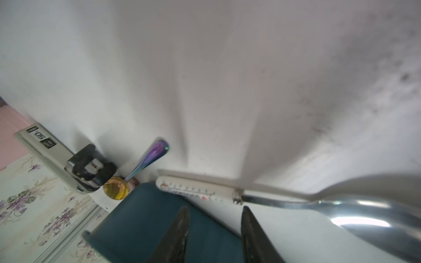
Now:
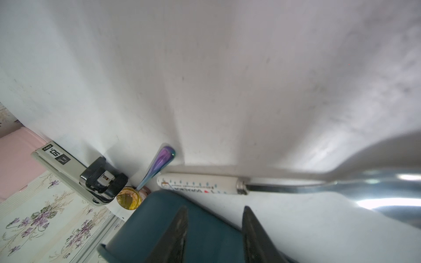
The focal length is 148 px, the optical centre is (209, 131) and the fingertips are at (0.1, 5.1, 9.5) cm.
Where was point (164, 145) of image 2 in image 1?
[159, 138]
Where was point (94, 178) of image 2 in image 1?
[81, 165]
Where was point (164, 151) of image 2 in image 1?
[158, 145]
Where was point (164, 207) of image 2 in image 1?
[156, 200]
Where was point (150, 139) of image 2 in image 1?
[144, 131]
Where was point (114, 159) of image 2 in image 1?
[104, 147]
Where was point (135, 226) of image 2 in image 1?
[121, 217]
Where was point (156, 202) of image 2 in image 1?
[145, 195]
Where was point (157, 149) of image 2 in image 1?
[150, 141]
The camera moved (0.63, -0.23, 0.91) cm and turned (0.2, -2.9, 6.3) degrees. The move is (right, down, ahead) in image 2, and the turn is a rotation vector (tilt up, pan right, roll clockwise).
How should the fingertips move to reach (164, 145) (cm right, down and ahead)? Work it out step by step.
Match in image 1: (159, 138)
Lens distortion: small
With the camera's turn undone = (159, 138) rotated by (-0.2, 2.9, -6.3) degrees = (168, 143)
Parallax in x = 168 - 164 = 4 px, too small to triangulate
Depth by eye ≈ 10.5 cm
Right of the camera = (x - centre x) * depth / focal length = (164 - 209) * 10.5 / 148 = -3.2 cm
Down from the camera = (y - centre y) * depth / focal length = (145 - 131) * 10.5 / 148 = 1.0 cm
Offset = (right, down, depth) - fingertips = (-3.2, 1.0, 10.5) - (0.1, 5.1, 9.5) = (-3.3, -4.1, 1.0) cm
If I closed now, would that point be between the fingertips? no
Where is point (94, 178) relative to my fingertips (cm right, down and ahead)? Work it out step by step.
Match in image 1: (81, 165)
Lens distortion: small
With the camera's turn undone = (81, 165) rotated by (-0.2, 2.9, -6.3) degrees = (98, 177)
Parallax in x = 98 - 94 = 4 px, too small to triangulate
Depth by eye ≈ 18.3 cm
Right of the camera ≈ -14.4 cm
Down from the camera ≈ 5.5 cm
Offset = (right, down, depth) - fingertips = (-14.4, 5.5, 18.3) - (0.1, 5.1, 9.5) = (-14.5, 0.4, 8.8) cm
If I closed now, would that point be between the fingertips? no
